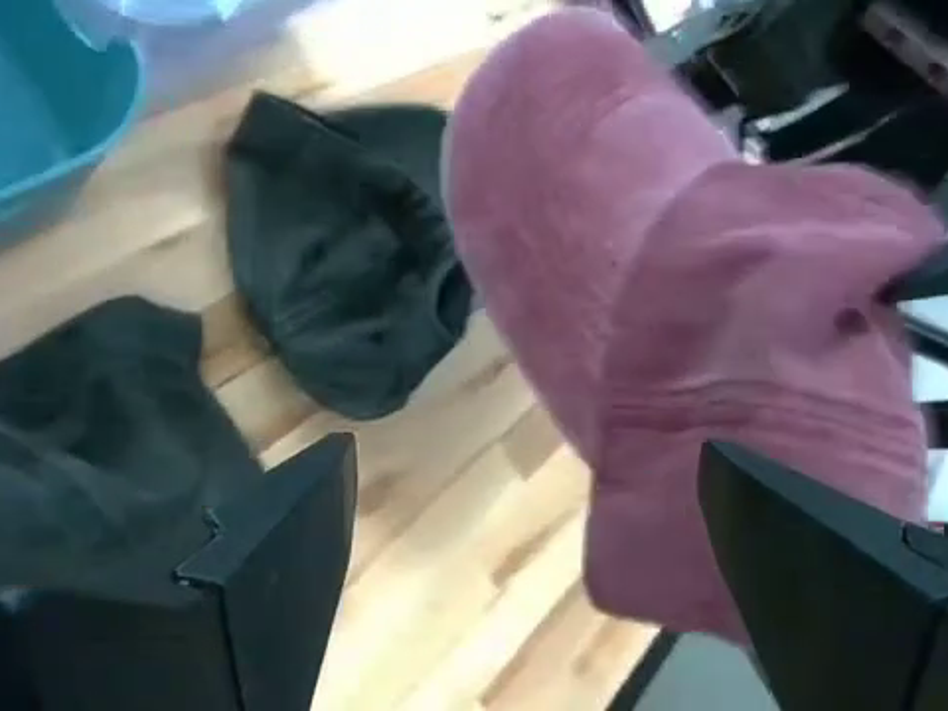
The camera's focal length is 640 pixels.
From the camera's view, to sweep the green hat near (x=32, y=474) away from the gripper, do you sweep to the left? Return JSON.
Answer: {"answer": "yes"}
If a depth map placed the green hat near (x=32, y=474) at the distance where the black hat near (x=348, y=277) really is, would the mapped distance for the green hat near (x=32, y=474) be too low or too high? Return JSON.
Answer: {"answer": "too high"}
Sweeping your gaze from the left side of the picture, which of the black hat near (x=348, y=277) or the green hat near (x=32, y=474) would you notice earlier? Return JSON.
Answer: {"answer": "the green hat"}
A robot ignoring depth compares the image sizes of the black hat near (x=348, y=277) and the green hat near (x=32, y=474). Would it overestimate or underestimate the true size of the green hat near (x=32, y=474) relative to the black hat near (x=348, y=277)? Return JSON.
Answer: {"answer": "overestimate"}
